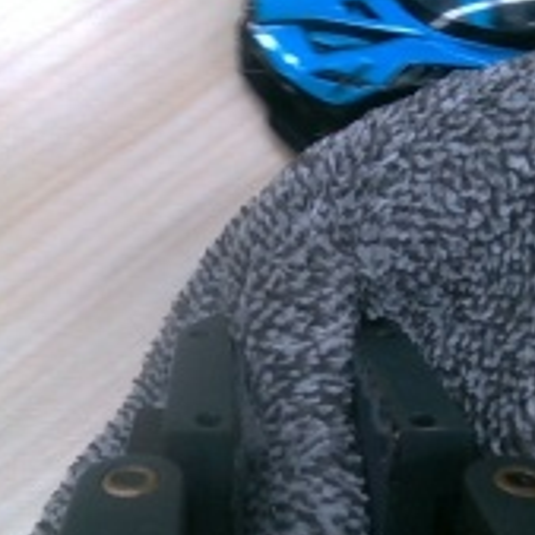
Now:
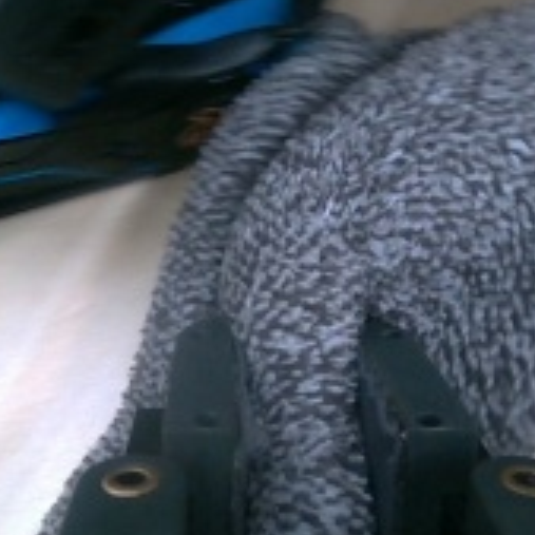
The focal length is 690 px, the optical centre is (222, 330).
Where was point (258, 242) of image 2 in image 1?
moved
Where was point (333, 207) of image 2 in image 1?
moved
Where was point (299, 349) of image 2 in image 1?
moved
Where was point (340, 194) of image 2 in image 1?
moved
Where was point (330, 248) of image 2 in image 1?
moved
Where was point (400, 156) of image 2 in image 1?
moved
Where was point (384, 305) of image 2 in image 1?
moved
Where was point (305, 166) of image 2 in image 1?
moved
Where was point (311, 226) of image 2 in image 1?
moved
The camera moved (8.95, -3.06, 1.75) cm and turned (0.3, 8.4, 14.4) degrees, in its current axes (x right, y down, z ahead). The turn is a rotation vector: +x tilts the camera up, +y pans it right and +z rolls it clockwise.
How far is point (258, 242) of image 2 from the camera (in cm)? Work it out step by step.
In image 1: it moved, so can't triangulate
Depth by eye ~ 9.5 cm
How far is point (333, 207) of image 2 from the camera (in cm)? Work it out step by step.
In image 1: it moved, so can't triangulate
Depth by eye ~ 9.2 cm
